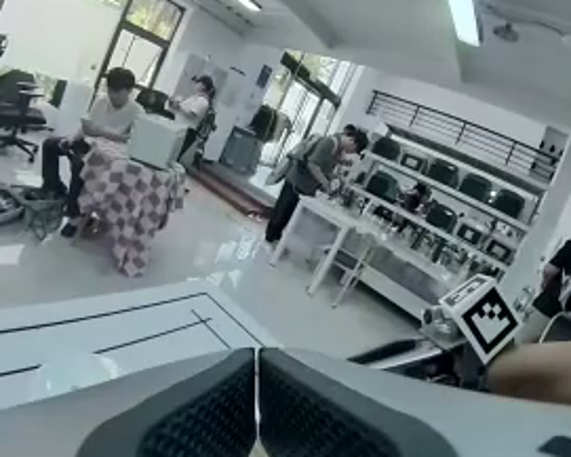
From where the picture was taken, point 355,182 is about 3.94 m away.
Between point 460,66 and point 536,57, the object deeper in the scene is point 460,66.
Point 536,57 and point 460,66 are 0.90 m apart.
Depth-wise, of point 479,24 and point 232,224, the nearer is point 479,24.
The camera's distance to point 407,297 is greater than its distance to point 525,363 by 3.66 m.
